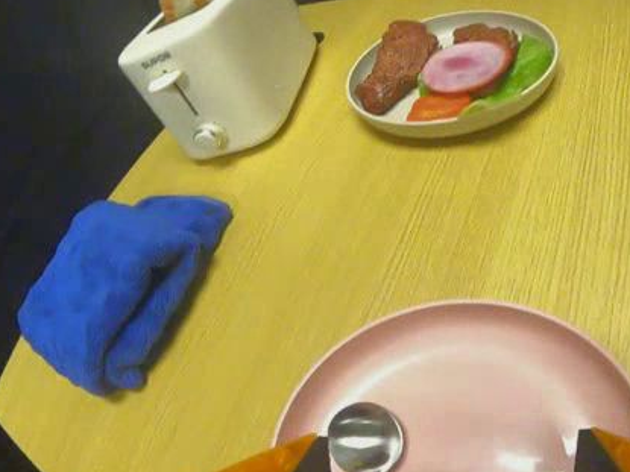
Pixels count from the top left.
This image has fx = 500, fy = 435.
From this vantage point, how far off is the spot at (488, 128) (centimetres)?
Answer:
Maybe 37.4 cm.
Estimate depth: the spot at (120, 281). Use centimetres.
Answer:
It's 34.5 cm away.
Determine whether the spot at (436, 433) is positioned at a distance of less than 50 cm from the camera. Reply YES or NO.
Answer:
YES
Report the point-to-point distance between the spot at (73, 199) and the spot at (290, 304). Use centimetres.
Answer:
Around 59.8 cm.
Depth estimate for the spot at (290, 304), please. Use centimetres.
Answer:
It's 33.8 cm away.
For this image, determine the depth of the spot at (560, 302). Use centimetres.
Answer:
It's about 25.3 cm away.
